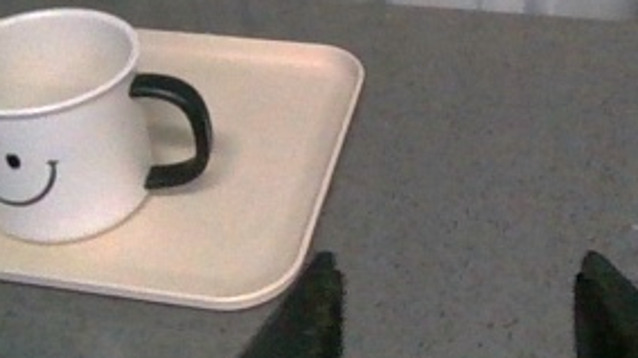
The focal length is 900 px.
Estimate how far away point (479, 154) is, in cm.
49.7
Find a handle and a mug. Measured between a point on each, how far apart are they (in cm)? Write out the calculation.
Handle: at (163, 88), depth ~ 42.0 cm
Mug: at (73, 68), depth ~ 46.1 cm
Difference across the image ~ 5.8 cm
Depth difference = 46.1 - 42.0 = 4.1 cm
Distance = sqrt(difference across the image**2 + depth difference**2) = sqrt(5.8**2 + 4.1**2) = 7.1 cm
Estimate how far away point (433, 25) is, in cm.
62.4
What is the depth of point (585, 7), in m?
0.643
